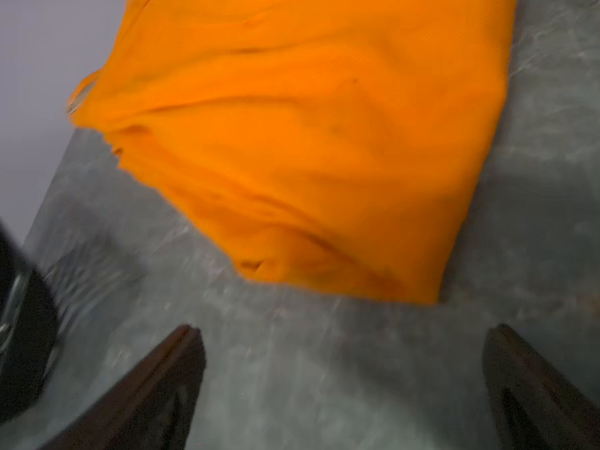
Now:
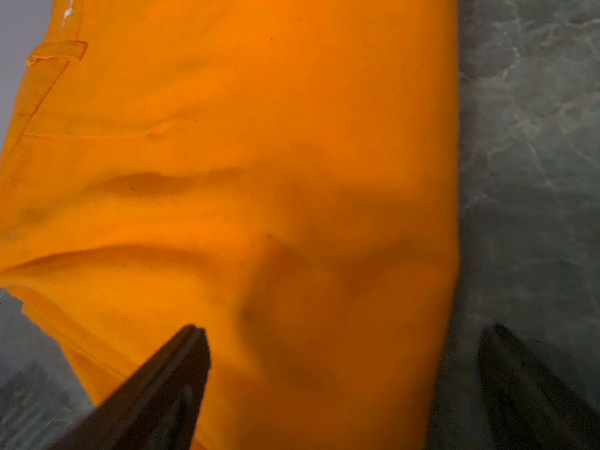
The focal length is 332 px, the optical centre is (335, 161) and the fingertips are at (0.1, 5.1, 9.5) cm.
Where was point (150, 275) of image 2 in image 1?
[251, 114]
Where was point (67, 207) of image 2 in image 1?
[177, 72]
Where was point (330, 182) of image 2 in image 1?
[406, 49]
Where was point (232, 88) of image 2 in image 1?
out of view
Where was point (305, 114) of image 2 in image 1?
[388, 2]
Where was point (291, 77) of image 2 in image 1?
out of view
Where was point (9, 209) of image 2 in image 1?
[125, 74]
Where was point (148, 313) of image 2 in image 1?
[247, 143]
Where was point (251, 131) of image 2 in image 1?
[341, 12]
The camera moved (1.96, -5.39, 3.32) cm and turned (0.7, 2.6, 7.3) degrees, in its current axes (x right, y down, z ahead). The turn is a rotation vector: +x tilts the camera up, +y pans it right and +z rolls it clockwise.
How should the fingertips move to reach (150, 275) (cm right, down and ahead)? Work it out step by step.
Same point in image 1: (251, 114)
Lens distortion: small
Without the rotation = (251, 114) rotated by (-0.7, -2.6, -7.3) degrees = (230, 130)
Disparity in y = 130 - 275 = -145 px
Pixels from centre = 130 - 161 = -31 px
Depth = (focal length * move down - pixels from centre * move ahead) / disparity = (332 * (-5.39) - (-31) * 3.32) / (-145) = (-1789.48 - (-102.92)) / (-145) = -1686.56 / (-145) = 11.6 cm
Right of the camera: about -6.4 cm
Down from the camera: about 3.8 cm
From the fingertips = (right, down, depth) - fingertips = (-6.4, 3.8, 11.6) - (0.1, 5.1, 9.5) = (-6.5, -1.3, 2.1) cm
Between the fingers? no
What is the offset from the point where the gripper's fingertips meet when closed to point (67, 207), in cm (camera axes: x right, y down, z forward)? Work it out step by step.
Same point in image 1: (177, 72)
Lens distortion: small, but non-square pixels can throw off triangulation
Estimated depth: about 15.7 cm
Right of the camera: about -12.7 cm
Down from the camera: about 2.0 cm
From the fingertips = (right, down, depth) - fingertips = (-12.7, 2.0, 15.7) - (0.1, 5.1, 9.5) = (-12.8, -3.1, 6.2) cm
Between the fingers? no
